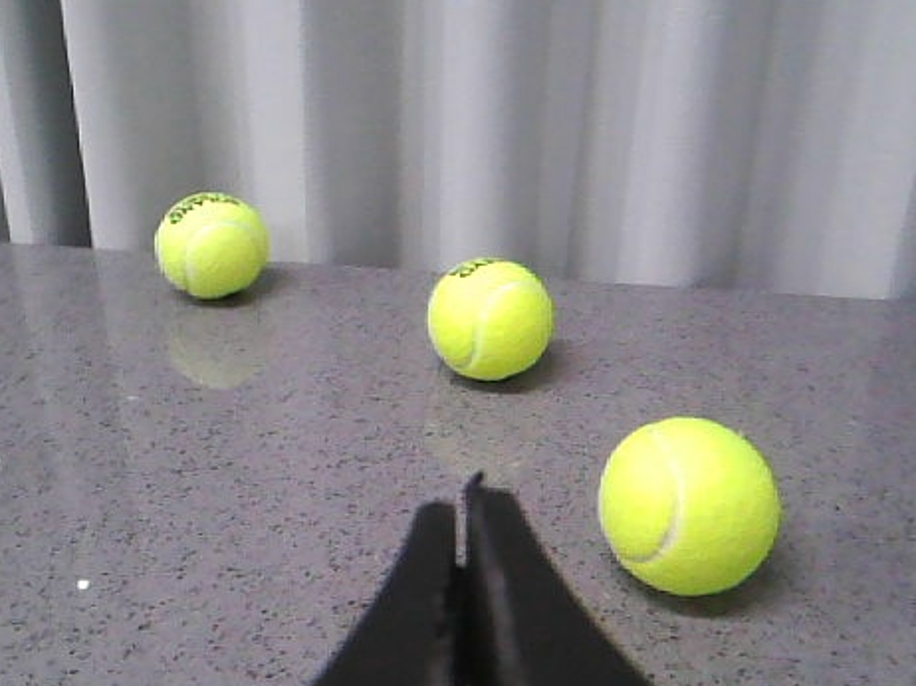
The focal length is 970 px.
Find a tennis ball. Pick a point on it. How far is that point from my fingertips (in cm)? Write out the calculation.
Where the fingertips would meet: pixel (474, 570), depth ~ 11.7 cm
Tennis ball: pixel (687, 498), depth ~ 35.0 cm
Ahead = object depth - fingertip depth = 35.0 - 11.7 = 23.3 cm
Right of the fingertips ~ 8.2 cm
Down from the fingertips ~ 3.8 cm
Distance = sqrt(ahead**2 + right**2 + down**2) = sqrt(23.3**2 + 8.2**2 + 3.8**2) = 25.0 cm
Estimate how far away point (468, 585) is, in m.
0.094
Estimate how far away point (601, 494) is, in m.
0.381
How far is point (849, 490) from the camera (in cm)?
44.6
